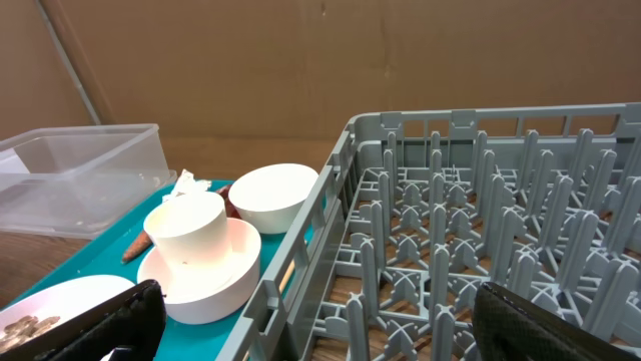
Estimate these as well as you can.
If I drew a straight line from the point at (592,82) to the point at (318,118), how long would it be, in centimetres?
43.5 cm
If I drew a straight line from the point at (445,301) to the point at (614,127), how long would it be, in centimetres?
31.3 cm
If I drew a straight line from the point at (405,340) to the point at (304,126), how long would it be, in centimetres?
50.0 cm
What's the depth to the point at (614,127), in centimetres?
It's roughly 38.2 cm from the lens.
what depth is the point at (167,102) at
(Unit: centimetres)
Roughly 78.8 cm from the viewpoint.
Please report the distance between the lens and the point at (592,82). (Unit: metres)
I'd say 0.462 m.
